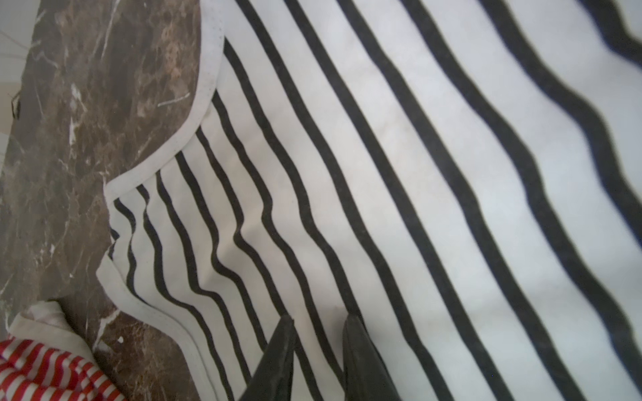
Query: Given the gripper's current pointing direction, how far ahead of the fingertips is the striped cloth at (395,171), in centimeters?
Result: 2.0 centimeters.
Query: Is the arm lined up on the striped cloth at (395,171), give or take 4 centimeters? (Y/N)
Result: N.
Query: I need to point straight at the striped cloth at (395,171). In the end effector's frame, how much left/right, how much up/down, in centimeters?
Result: 3.1 centimeters to the right; 5.8 centimeters up.
